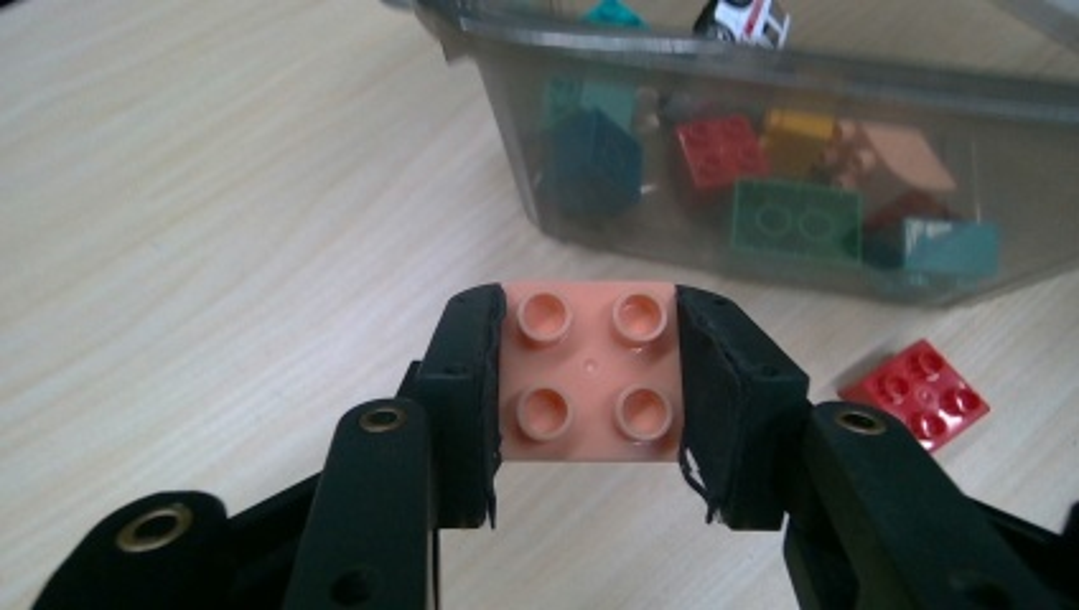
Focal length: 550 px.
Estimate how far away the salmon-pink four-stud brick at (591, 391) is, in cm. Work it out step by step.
True span: about 3.3 cm
Opposite edges: (591, 283), (591, 461)
Apparent span = 461 - 283 = 178 px
Distance = focal length * true span / apparent span = 550 * 3.3 / 178 = 10.2 cm
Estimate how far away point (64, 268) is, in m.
0.25
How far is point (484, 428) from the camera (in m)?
0.08
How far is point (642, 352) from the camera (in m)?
0.10
